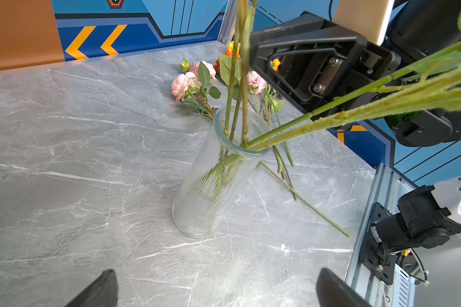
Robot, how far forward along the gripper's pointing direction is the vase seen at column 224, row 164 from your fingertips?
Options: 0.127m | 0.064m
0.127m
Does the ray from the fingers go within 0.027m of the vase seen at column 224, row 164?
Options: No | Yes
Yes
